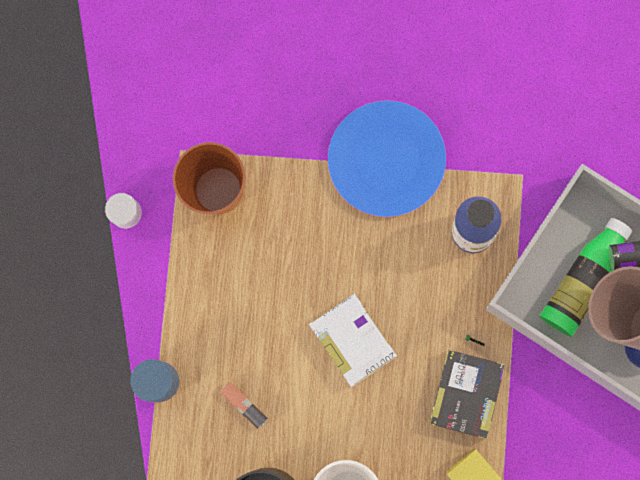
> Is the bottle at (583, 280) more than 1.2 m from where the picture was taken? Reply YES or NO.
YES.
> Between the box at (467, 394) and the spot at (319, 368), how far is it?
0.18 m.
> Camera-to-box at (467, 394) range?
1.56 m.
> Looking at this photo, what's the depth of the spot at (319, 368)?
1.60 m.
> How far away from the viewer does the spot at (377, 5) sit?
1.66 m.
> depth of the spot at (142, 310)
1.62 m.
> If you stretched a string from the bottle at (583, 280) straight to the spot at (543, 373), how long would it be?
0.13 m.
